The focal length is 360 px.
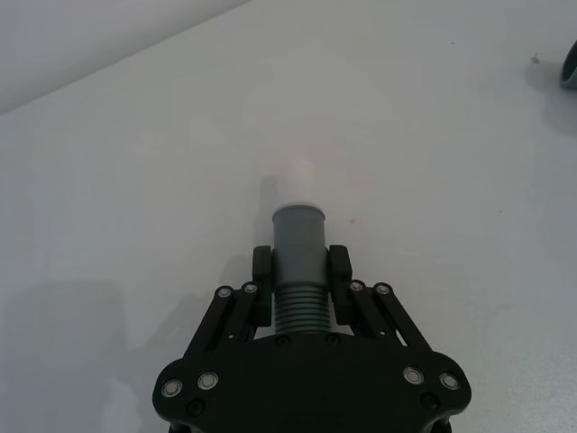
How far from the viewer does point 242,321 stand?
0.421 feet

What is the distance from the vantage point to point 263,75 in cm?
25.7

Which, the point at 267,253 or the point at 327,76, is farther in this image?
the point at 327,76

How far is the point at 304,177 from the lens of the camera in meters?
0.207

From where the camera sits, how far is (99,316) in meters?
0.181

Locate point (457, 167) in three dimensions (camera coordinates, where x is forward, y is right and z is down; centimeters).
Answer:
(20.1, 9.7, -2.9)

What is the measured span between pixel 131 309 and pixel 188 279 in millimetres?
33

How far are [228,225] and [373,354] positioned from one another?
122 mm

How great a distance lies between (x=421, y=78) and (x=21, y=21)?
279 millimetres

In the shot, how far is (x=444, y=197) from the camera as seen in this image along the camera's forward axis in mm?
193

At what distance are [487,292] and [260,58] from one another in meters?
0.218

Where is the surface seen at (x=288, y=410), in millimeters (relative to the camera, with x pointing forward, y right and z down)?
(82, 0, 45)

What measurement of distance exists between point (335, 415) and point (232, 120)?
0.199 m

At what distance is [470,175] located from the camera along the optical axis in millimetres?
197

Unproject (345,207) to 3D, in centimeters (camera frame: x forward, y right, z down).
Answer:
(19.6, 3.2, -0.6)

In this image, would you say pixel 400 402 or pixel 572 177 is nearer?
pixel 400 402

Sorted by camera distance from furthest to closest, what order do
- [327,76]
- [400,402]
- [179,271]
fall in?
[327,76] > [179,271] > [400,402]

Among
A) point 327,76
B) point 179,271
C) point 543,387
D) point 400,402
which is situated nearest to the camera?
point 400,402

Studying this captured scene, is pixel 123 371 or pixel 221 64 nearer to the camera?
pixel 123 371

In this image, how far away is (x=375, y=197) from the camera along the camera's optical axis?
0.647ft

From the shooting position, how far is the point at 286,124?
23.2 centimetres

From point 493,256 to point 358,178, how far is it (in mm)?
80

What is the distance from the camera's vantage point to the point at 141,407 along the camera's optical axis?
15.8cm
